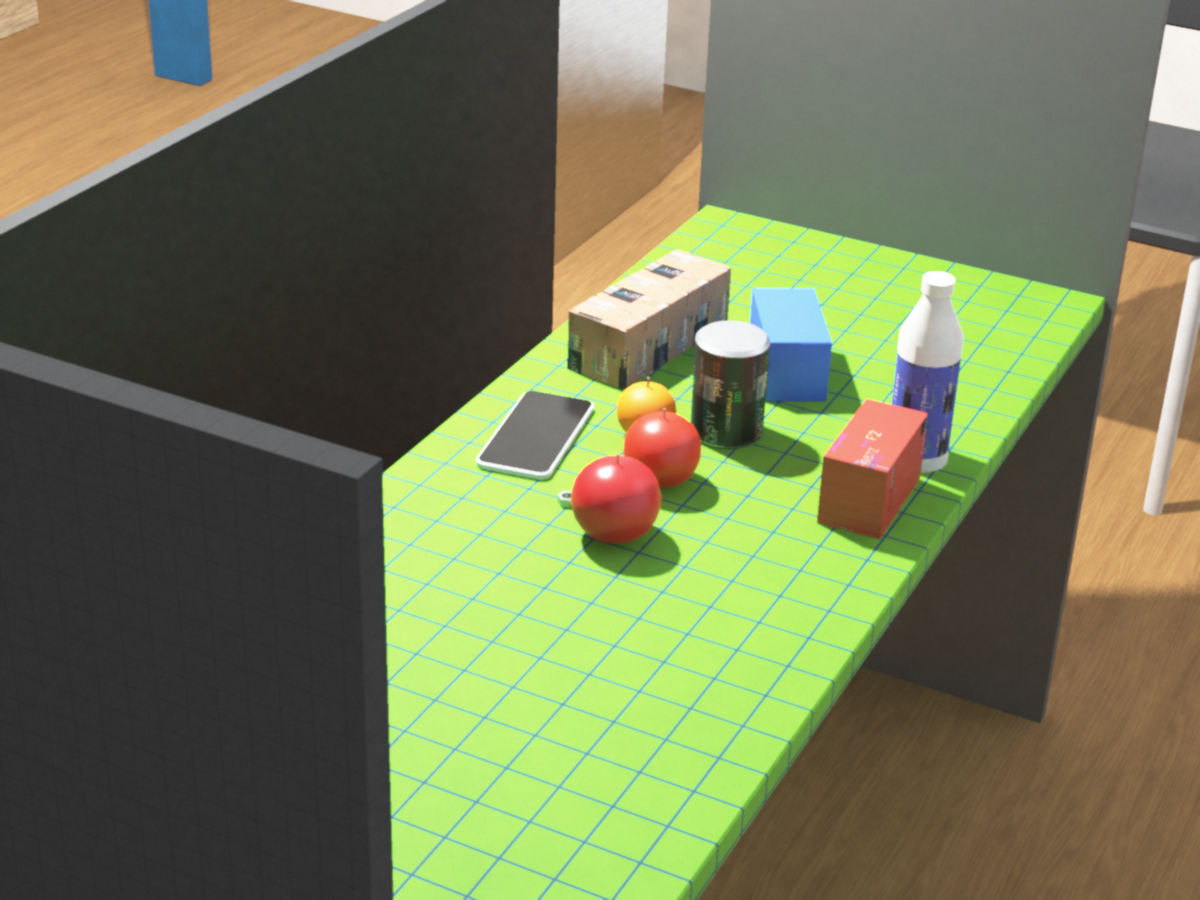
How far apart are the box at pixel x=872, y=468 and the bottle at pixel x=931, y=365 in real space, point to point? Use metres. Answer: 0.14 m
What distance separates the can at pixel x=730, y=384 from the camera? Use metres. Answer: 2.03 m
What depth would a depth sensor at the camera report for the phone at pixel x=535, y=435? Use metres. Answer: 2.07 m
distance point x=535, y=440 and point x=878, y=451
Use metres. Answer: 0.35 m
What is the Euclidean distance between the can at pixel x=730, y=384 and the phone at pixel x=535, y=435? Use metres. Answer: 0.20 m
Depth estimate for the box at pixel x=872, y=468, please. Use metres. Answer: 1.90 m
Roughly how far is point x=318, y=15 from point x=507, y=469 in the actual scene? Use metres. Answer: 3.24 m
